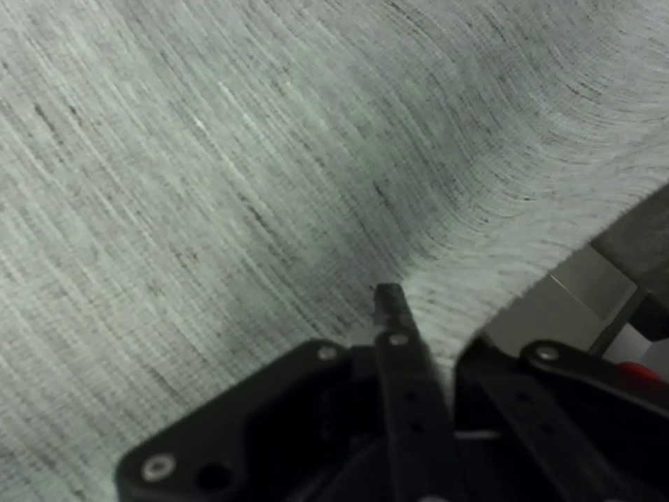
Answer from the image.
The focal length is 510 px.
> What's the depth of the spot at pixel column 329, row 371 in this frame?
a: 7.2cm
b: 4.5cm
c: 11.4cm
c
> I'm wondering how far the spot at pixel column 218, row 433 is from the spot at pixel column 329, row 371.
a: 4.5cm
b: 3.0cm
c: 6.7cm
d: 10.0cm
b
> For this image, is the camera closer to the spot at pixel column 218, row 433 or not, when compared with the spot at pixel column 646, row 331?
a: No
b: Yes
b
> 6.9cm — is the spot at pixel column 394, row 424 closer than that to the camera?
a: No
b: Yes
a
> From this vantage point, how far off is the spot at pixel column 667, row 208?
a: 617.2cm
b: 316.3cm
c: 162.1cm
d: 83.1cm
c
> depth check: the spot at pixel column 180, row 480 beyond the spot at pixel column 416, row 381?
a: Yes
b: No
b
